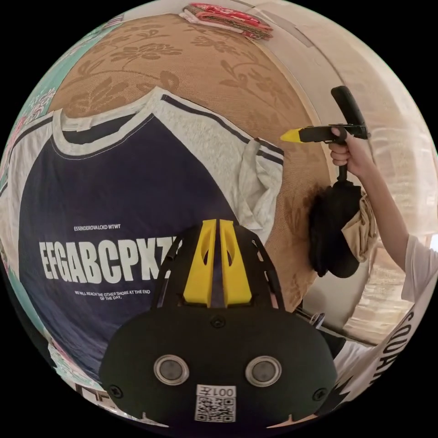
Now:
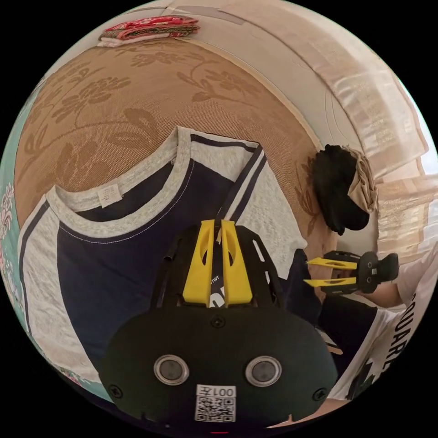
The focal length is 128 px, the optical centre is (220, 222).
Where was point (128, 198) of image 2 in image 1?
moved
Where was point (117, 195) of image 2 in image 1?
moved
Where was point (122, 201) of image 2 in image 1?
moved
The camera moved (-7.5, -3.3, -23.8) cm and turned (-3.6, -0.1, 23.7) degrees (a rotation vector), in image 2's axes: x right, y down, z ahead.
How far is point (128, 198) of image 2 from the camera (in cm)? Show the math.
Match in image 1: it moved, so can't triangulate
Estimated depth ≈ 15.1 cm
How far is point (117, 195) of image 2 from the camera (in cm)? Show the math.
Match in image 1: it moved, so can't triangulate
Estimated depth ≈ 14.0 cm
